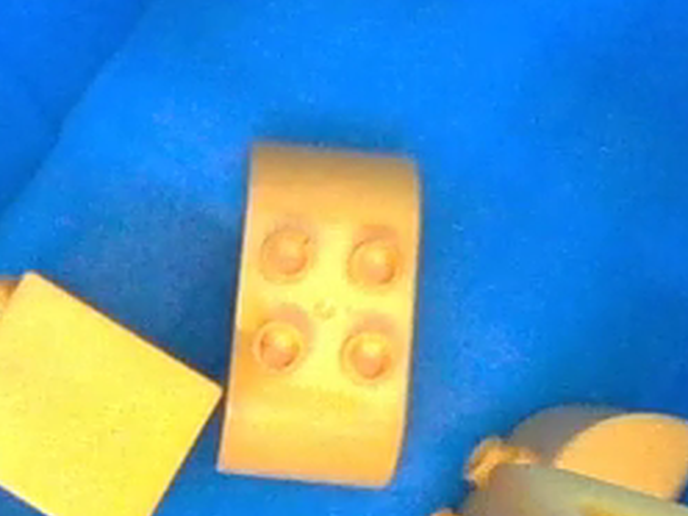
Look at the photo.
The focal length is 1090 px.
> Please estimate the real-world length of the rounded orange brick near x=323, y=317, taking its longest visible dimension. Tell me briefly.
About 60 mm.
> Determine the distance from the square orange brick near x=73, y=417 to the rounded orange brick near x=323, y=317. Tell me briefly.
About 47 mm.
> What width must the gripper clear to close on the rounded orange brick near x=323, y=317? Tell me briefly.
The rounded orange brick near x=323, y=317: about 32 mm.
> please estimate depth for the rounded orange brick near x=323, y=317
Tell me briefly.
Depth: 192 mm.
